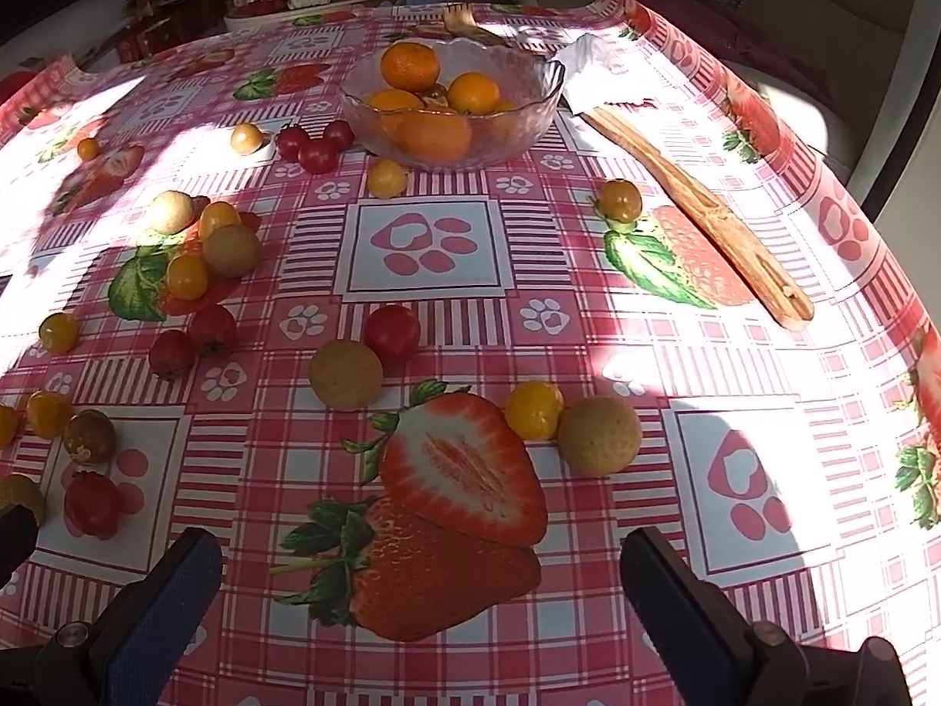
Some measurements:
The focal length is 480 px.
farther target (the tan fruit at (600, 432), the wooden stick at (776, 289))	The wooden stick
the yellow tomato at (536, 404) est. width	17 millimeters
straight-line distance the tan fruit at (600, 432) to the wooden stick at (776, 289)	141 millimeters
the yellow tomato at (536, 404) depth from viewpoint	145 millimeters
the red tomato at (390, 331) depth (from camera)	163 millimeters
